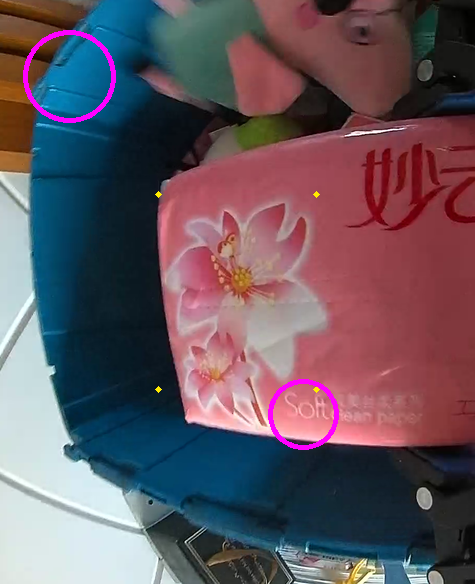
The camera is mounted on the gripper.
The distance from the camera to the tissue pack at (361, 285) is 3 inches.
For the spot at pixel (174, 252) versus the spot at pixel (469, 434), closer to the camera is the spot at pixel (469, 434).
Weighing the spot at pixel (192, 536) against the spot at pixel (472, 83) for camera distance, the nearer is the spot at pixel (472, 83).
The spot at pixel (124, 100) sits 12 inches from the camera.
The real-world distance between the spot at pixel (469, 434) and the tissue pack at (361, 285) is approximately 2 inches.
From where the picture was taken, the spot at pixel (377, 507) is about 4 inches away.
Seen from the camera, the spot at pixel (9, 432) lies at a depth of 14 inches.
